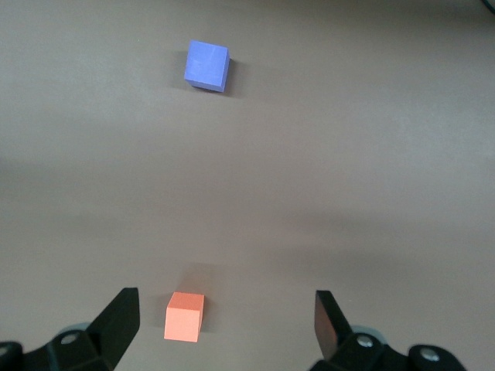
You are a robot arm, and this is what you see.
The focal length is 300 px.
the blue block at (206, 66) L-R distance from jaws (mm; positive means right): -53
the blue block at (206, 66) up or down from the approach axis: up
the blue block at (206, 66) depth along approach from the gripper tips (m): 0.330
